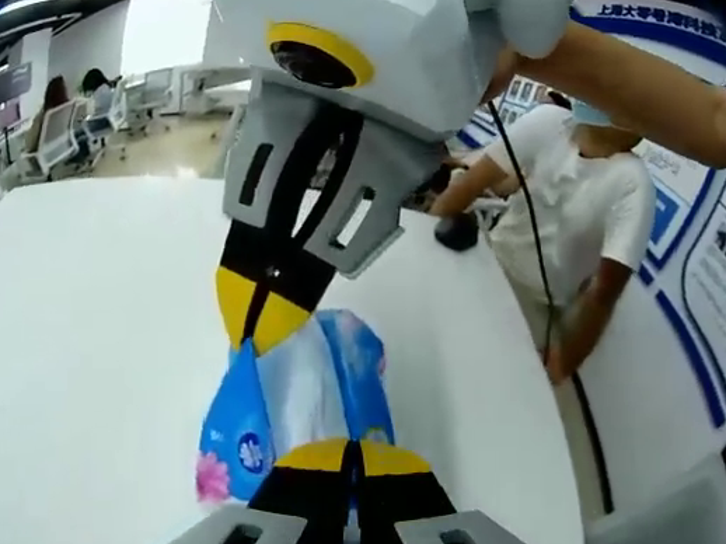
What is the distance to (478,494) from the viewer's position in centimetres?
16.7

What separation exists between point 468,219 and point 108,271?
0.502 meters

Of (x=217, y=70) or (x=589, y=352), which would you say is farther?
(x=217, y=70)

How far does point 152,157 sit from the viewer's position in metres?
2.254

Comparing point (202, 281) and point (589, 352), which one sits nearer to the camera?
point (202, 281)

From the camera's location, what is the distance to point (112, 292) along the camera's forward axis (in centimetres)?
22.6

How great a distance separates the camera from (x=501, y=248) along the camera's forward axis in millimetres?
799

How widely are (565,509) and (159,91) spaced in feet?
14.721

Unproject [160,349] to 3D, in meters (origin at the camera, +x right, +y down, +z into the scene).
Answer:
(-0.169, 0.061, 0.200)

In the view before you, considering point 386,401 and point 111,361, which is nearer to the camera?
point 386,401

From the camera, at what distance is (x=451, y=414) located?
0.723 ft

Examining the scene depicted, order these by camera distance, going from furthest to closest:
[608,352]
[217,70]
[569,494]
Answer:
[217,70] > [608,352] > [569,494]

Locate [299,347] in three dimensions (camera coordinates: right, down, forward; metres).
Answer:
(-0.031, 0.036, 0.139)

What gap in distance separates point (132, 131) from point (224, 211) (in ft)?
13.932

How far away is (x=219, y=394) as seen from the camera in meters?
0.126

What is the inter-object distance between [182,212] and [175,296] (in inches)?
6.53

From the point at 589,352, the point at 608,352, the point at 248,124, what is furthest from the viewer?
the point at 608,352

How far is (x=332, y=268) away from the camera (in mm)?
119

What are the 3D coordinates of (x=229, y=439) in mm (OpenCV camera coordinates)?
(-65, 79, 116)

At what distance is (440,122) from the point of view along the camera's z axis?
3.07 inches

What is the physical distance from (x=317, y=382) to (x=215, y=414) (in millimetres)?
56

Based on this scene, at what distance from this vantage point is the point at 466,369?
26.1cm

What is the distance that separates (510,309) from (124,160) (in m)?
3.404
